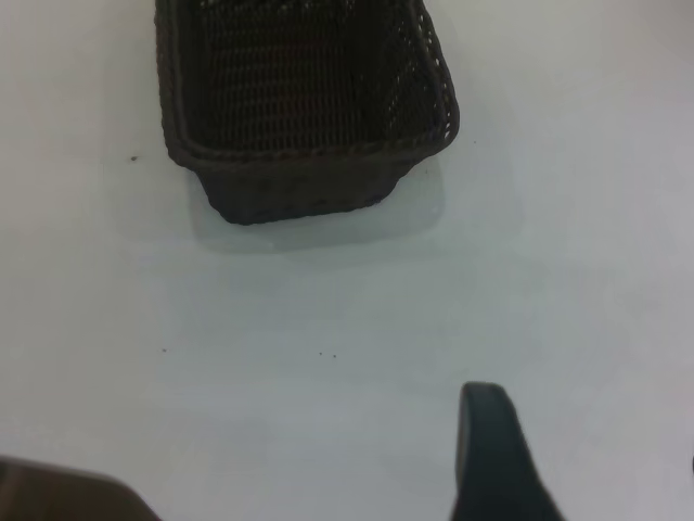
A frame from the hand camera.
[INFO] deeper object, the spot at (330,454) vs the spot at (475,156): The spot at (475,156).
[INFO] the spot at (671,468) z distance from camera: 43.1 cm.
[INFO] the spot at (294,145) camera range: 54.3 cm.
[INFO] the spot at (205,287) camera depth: 48.0 cm.
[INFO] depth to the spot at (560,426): 44.1 cm.
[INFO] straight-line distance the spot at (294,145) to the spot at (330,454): 25.2 cm.
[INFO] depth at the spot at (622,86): 61.1 cm.
